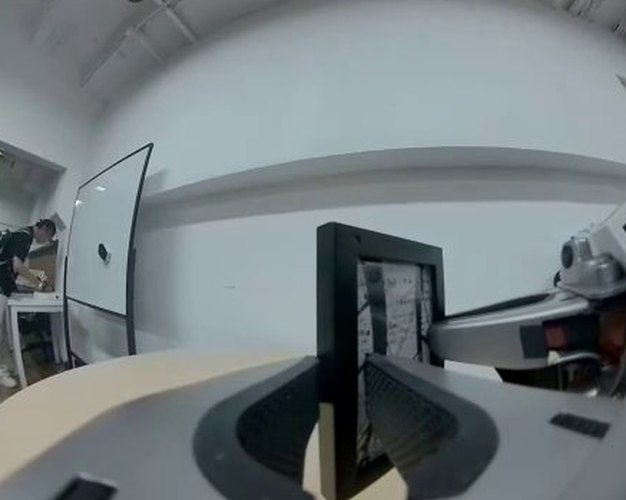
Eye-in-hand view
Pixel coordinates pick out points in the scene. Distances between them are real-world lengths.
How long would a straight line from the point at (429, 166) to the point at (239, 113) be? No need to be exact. The distance from the point at (429, 166) to the point at (239, 113) is 921 millimetres.
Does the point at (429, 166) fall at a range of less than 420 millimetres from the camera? no
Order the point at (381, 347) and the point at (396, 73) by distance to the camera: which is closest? Of the point at (381, 347) and the point at (396, 73), the shallower in depth is the point at (381, 347).
